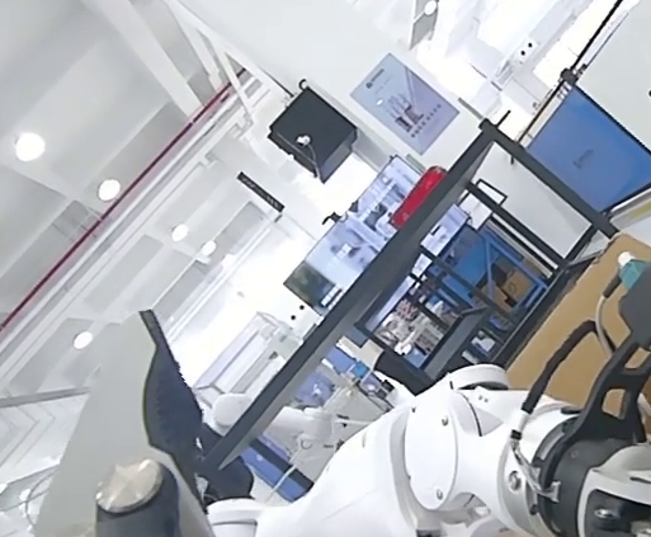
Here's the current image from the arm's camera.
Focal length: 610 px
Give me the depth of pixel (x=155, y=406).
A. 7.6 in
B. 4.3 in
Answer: B
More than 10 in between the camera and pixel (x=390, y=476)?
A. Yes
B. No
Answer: A
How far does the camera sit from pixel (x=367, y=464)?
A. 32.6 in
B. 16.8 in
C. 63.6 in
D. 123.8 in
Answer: B
